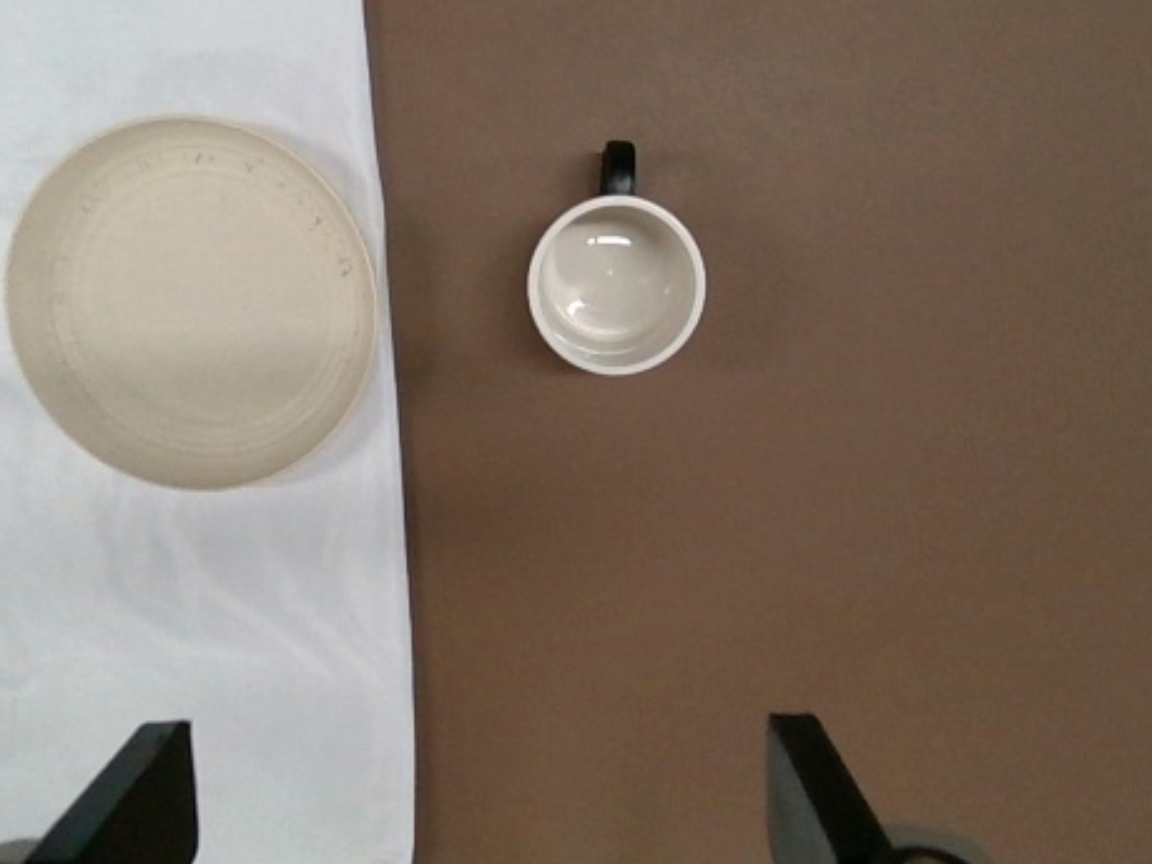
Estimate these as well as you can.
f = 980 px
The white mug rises 0.04 m from the table.
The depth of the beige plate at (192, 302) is 0.60 m.
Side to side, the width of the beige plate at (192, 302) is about 0.22 m.
